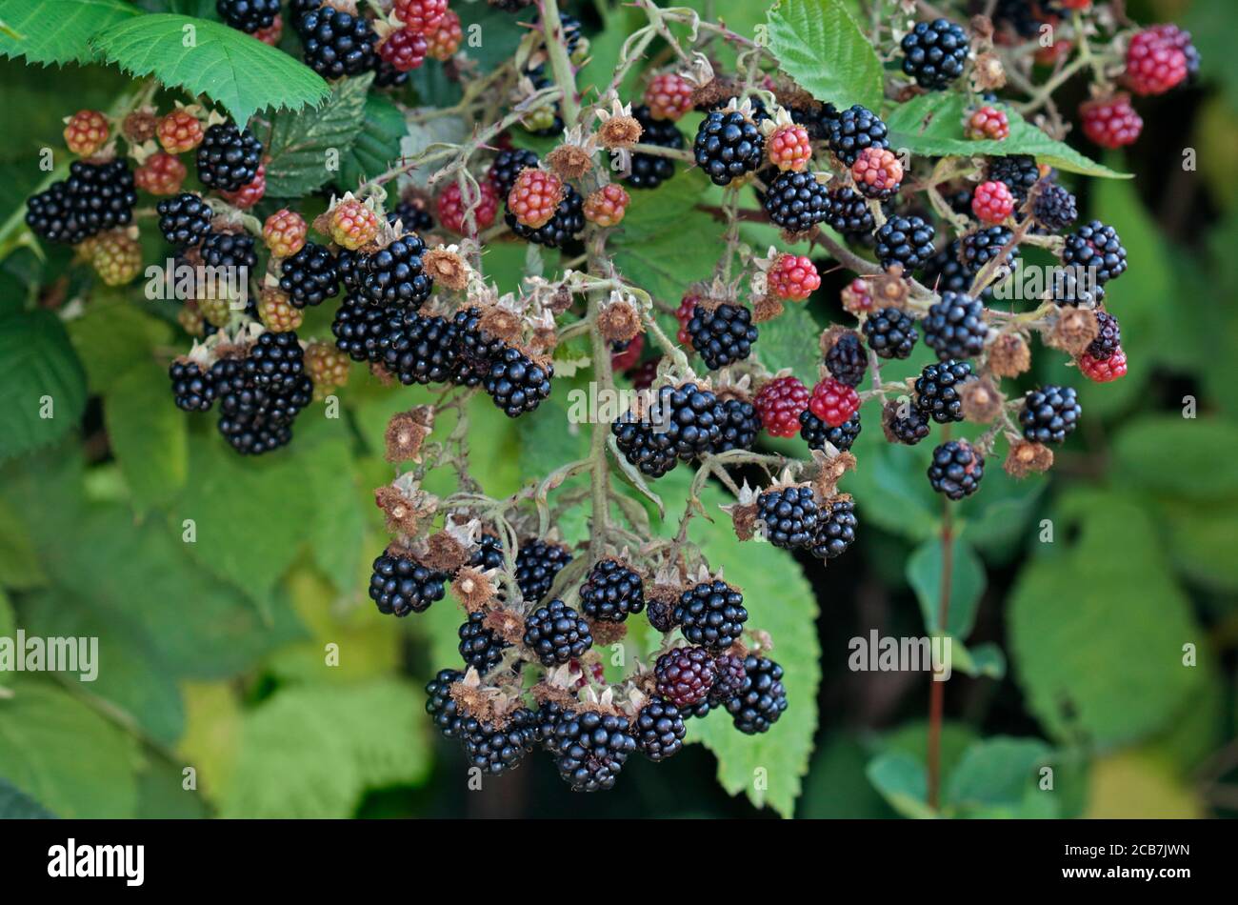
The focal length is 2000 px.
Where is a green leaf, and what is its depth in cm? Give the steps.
Position in the image: (948, 136)
Edges: (888, 116), (1128, 176)
Apparent size = sqrt((1128 - 888)**2 + (176 - 116)**2) = 247 px
Physical size ~ 6.7 cm
Distance from the camera = focal length * physical size / apparent size = 2000 * 6.7 / 247 = 54.3 cm
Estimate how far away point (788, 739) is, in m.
0.611
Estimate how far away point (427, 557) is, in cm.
51.8
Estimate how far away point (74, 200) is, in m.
0.552
